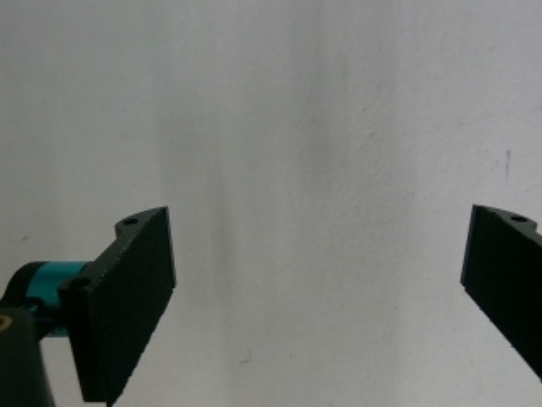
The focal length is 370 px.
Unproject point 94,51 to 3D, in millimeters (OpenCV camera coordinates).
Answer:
(-67, -57, 140)

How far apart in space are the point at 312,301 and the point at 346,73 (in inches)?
4.07

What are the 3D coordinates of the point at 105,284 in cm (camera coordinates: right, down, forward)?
(-3.0, 1.5, 6.7)

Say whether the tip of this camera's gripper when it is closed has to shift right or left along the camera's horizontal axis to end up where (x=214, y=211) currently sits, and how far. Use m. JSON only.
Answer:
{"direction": "left", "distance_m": 0.035}

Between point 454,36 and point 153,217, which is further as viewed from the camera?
point 454,36

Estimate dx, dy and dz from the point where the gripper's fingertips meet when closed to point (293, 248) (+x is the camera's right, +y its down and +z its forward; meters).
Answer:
(-0.001, 0.014, 0.055)

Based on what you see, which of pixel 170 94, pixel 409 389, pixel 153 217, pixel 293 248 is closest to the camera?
pixel 153 217

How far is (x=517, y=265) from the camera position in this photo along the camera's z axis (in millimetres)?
81

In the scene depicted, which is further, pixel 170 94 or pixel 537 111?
pixel 537 111

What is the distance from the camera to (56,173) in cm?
14.7

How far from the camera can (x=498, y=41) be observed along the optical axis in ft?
0.533

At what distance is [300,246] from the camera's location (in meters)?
0.167

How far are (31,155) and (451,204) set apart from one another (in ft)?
0.602

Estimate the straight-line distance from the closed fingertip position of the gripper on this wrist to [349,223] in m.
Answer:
0.062

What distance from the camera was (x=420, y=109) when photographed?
0.163 meters

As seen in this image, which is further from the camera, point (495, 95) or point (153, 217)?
point (495, 95)

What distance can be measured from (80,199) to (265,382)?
0.119 metres

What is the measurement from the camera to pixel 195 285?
6.45 inches

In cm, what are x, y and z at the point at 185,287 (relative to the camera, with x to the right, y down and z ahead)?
(-3.8, 3.7, 16.3)

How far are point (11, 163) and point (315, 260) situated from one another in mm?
131

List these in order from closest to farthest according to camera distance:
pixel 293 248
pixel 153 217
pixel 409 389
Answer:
pixel 153 217, pixel 293 248, pixel 409 389

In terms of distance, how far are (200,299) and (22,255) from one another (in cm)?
7.4

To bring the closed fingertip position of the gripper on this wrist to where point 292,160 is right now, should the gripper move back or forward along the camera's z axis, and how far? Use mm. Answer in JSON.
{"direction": "forward", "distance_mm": 47}

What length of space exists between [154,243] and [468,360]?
0.607 ft

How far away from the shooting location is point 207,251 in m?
0.161

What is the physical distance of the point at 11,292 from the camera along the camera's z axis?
0.238ft

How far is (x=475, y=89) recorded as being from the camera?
0.165 m
